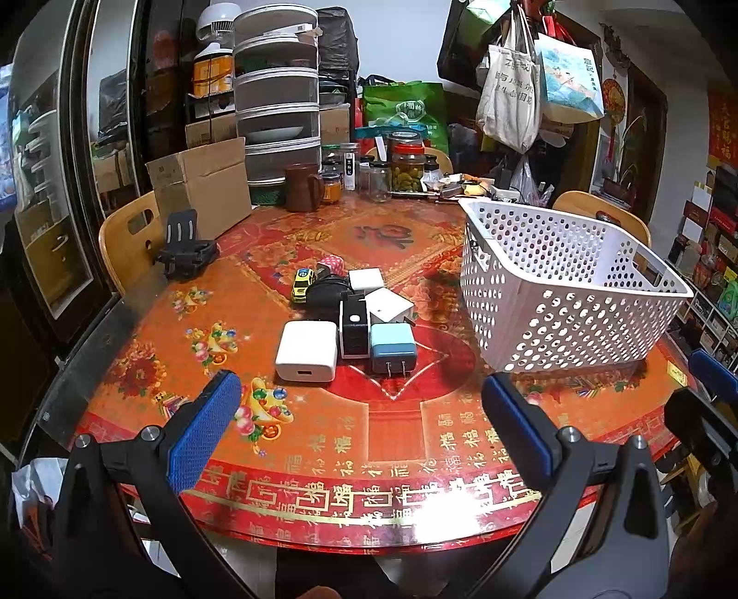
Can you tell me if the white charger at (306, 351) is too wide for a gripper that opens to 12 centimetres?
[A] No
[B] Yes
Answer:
A
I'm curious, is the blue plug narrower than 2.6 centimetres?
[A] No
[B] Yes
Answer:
A
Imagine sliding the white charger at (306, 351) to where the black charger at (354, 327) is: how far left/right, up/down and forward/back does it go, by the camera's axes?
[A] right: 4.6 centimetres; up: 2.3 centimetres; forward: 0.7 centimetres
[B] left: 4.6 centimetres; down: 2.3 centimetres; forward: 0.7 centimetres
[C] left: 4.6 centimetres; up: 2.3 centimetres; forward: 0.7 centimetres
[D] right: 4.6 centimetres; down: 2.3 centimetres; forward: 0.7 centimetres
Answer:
A
